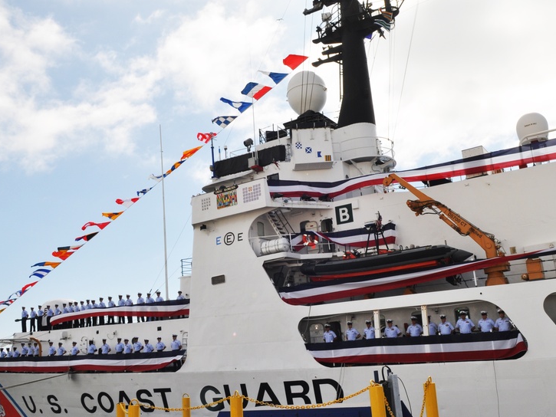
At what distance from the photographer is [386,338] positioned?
11.9 m

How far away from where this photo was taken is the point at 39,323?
19818 millimetres

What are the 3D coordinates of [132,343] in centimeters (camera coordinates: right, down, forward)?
(-416, 387, 1641)

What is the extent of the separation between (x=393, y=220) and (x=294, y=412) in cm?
880

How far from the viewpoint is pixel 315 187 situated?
15761 millimetres

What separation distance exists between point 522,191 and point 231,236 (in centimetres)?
731

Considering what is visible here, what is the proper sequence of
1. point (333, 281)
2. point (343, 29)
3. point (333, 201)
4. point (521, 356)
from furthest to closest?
point (343, 29), point (333, 201), point (333, 281), point (521, 356)

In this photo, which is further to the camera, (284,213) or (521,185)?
(284,213)

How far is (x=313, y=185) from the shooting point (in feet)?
51.7

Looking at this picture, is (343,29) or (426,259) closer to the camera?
(426,259)

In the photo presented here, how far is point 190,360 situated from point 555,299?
28.2 feet

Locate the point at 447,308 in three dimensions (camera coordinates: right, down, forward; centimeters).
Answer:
(377, 223, 1261)

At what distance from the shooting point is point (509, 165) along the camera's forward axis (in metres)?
13.6

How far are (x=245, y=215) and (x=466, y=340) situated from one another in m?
6.57

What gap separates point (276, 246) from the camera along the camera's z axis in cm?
1411

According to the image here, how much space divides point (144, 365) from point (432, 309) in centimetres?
742

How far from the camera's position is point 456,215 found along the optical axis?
12.8m

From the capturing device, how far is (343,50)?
19.4 meters

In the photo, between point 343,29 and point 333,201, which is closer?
point 333,201

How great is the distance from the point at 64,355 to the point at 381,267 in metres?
10.0

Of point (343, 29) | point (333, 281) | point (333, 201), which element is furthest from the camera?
point (343, 29)

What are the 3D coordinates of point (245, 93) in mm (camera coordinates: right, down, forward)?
(-991, -3567, 17792)

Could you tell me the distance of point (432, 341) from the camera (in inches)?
448
